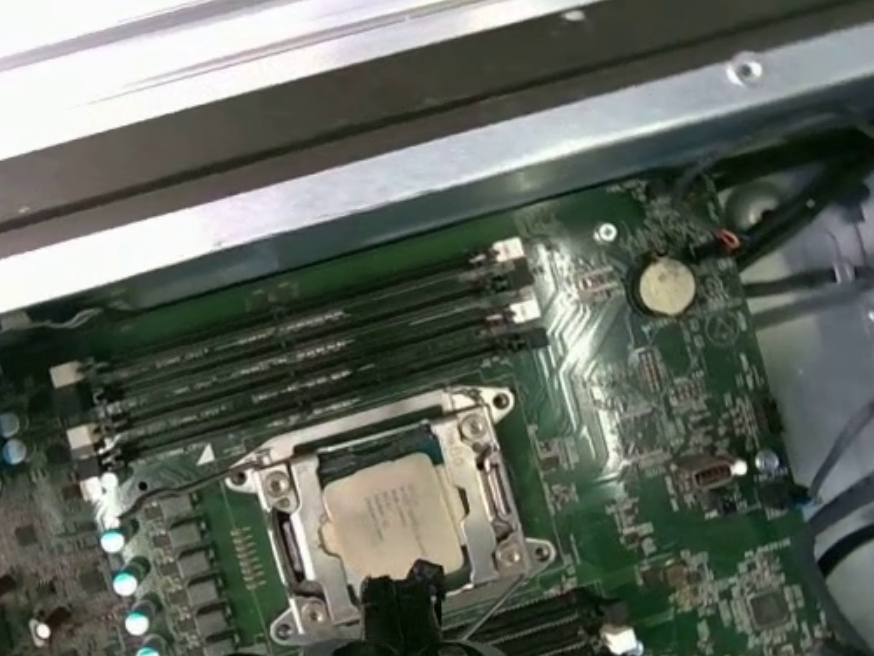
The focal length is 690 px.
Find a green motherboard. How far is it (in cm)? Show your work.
Pixel: (133, 424)
Edges: (7, 620), (780, 447)
Span in pixels = sqrt((780 - 7)^2 + (620 - 447)^2) = 792 px
True span ≈ 28.0 cm
Depth = focal length * true span / span in pixels = 690 * 28.0 / 792 = 24.4 cm
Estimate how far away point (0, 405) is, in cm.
23.5
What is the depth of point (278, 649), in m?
0.240
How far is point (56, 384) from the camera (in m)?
0.219
